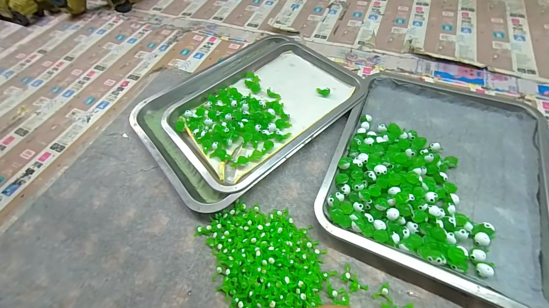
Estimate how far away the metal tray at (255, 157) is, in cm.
42.9
